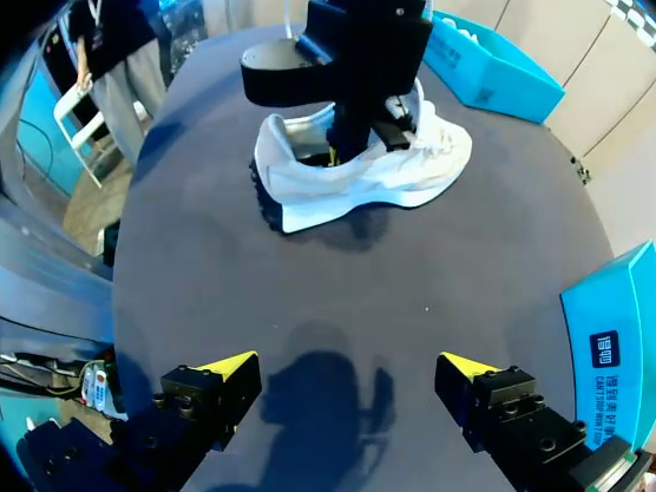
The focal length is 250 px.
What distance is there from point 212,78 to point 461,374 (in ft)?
2.129

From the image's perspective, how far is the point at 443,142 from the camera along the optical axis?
0.840 ft

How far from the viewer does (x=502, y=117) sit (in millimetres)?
409

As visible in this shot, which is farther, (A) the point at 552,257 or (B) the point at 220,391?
(A) the point at 552,257

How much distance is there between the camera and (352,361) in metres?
0.228

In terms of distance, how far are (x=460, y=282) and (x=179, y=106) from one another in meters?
0.590

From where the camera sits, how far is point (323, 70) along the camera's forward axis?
115mm

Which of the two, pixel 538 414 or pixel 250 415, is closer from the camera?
pixel 538 414

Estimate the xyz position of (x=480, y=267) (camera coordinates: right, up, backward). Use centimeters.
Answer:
(19.1, -2.4, -26.8)

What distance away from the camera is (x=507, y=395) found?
5.6cm

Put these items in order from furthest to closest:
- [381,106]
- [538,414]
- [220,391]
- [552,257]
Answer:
[552,257]
[381,106]
[220,391]
[538,414]

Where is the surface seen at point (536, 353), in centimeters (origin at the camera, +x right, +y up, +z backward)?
(27.9, -14.0, -22.2)

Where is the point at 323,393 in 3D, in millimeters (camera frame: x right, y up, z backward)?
(-7, -145, -215)

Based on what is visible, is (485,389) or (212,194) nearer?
(485,389)

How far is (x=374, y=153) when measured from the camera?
8.37 inches

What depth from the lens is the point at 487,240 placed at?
283mm

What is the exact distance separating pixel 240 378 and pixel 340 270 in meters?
0.184

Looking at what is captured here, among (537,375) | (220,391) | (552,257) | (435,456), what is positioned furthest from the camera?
(552,257)

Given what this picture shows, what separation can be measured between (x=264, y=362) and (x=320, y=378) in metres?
0.058

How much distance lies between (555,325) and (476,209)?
0.218 metres

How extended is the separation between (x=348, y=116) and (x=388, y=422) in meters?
0.289

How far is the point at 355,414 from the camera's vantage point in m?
0.206

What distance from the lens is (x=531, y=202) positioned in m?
0.316
